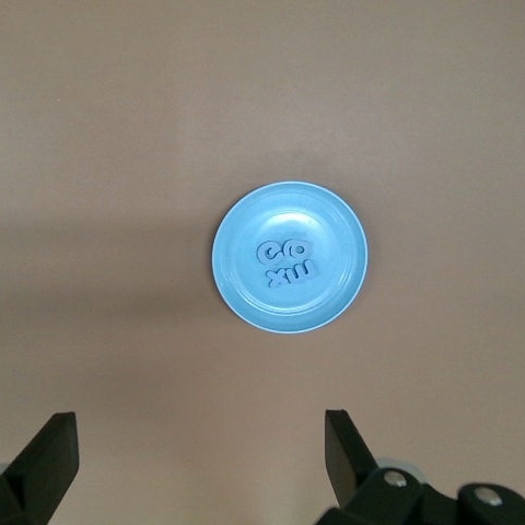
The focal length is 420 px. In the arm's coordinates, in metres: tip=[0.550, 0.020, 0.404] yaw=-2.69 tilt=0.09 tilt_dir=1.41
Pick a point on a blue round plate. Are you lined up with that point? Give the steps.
Blue round plate: pixel (290, 245)
Going straight down, the gripper lands at: (232, 253)
Offset right in the picture: about 0.075 m
Offset up in the picture: about 0.009 m
Picture right, in the arm's axes = (cos(yaw), sin(yaw)) = (cos(-2.69), sin(-2.69)) = (-0.900, -0.436)
Picture up, in the arm's axes = (-sin(yaw), cos(yaw)) = (0.436, -0.900)
Move = offset right * picture right + offset up * picture up = 0.075 * (-0.900, -0.436) + 0.009 * (0.436, -0.900) = (-0.064, -0.041) m
New position = tip + move = (0.550, 0.020) + (-0.064, -0.041) = (0.486, -0.021) m
Length of the move = sqrt((-0.064)^2 + (-0.041)^2) = 0.076 m
Lined up (within 0.02 m)? 0.076 >= 0.02, so no
